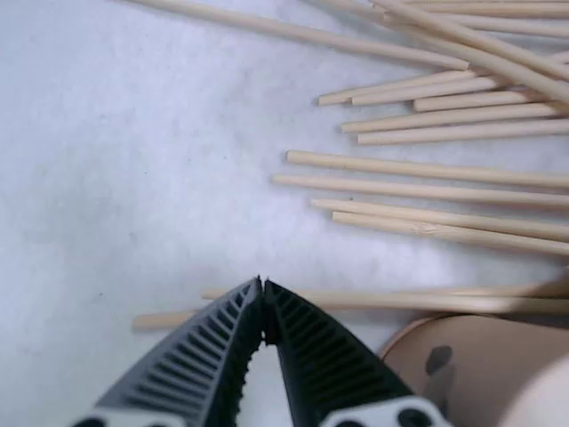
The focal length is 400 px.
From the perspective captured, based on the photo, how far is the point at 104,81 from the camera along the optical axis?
7.42 inches

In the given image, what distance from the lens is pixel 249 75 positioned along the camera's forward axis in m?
0.18

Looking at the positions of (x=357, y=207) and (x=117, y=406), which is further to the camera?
(x=357, y=207)

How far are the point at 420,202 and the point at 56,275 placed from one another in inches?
6.10

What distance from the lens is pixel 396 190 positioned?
16.1cm

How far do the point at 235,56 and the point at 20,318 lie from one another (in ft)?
0.48

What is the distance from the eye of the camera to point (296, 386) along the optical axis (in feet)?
0.30

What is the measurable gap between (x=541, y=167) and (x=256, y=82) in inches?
4.76

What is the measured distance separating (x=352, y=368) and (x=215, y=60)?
14.5 cm

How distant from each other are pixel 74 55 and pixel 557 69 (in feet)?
0.69

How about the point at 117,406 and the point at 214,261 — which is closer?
the point at 117,406

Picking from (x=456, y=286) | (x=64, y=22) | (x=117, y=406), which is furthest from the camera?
(x=64, y=22)

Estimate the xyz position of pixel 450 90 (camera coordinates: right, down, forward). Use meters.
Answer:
(0.071, -0.048, 0.165)

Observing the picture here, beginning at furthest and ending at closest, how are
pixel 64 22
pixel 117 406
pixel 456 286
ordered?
pixel 64 22 > pixel 456 286 > pixel 117 406

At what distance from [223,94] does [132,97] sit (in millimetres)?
42

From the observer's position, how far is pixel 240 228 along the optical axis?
0.17 m

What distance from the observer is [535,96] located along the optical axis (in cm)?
16.1

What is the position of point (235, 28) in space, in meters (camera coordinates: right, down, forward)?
(-0.018, -0.082, 0.185)

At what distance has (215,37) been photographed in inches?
7.31

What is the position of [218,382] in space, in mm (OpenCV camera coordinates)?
(-12, 38, 89)

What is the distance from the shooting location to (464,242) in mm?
155

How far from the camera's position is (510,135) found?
0.16m

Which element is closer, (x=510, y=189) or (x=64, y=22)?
(x=510, y=189)
